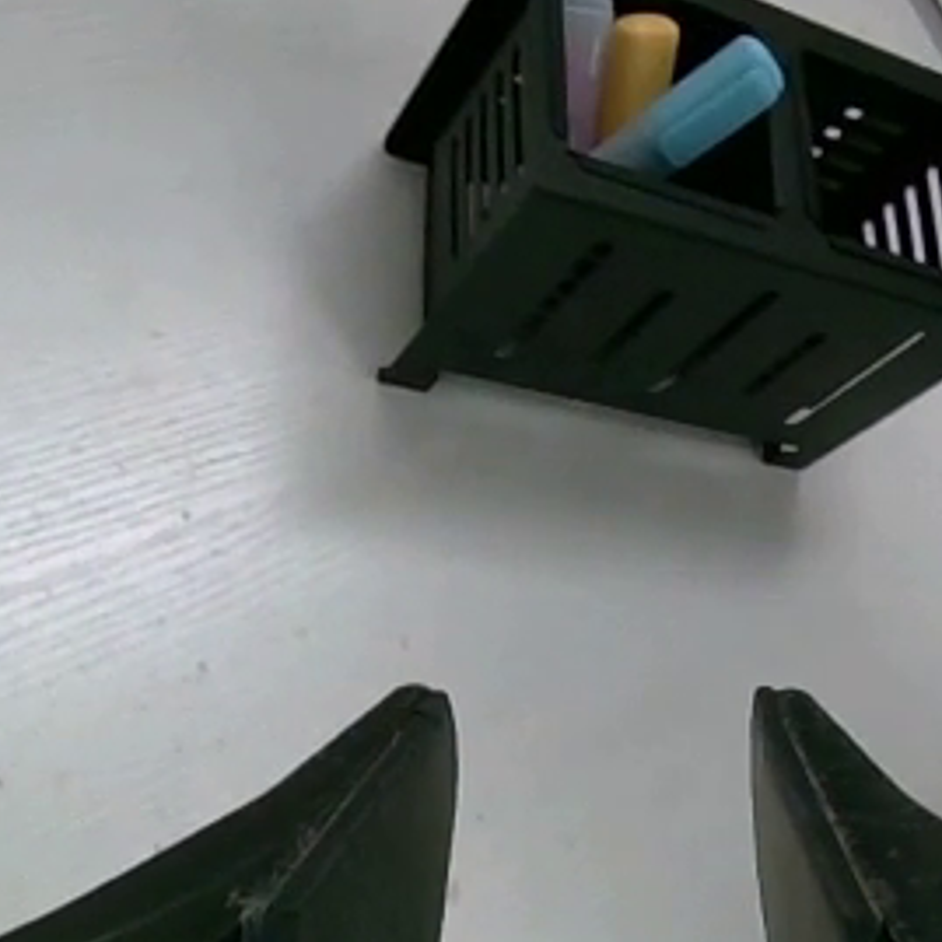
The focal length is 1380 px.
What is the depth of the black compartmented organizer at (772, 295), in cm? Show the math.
Actual span ≈ 15.1 cm
Edge pixels: (662, 418), (749, 0)
Span in pixels = √((749 − 662)² + (418 − 0)²) = 427 px
Depth = focal length × actual span ÷ span in pixels = 1380 × 15.1 ÷ 427 = 48.8 cm
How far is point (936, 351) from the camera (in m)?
0.49
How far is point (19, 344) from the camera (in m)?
0.43
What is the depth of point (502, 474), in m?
0.50
